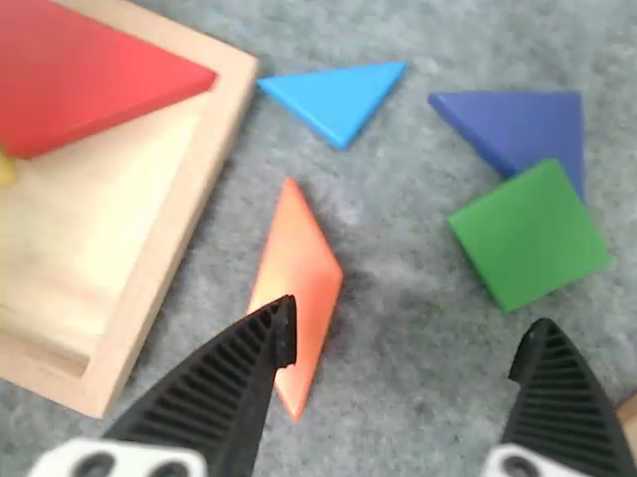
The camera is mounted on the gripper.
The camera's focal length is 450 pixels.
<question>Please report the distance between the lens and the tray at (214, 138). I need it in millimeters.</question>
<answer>Roughly 140 millimeters.</answer>
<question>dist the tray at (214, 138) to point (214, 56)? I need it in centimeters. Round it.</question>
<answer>Roughly 3 centimeters.</answer>
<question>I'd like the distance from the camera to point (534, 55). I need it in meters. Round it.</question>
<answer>Roughly 0.15 meters.</answer>
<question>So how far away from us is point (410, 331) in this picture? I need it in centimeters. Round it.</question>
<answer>Roughly 15 centimeters.</answer>
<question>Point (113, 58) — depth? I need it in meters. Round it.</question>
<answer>Roughly 0.14 meters.</answer>
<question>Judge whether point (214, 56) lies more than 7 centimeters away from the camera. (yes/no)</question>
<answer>Yes.</answer>
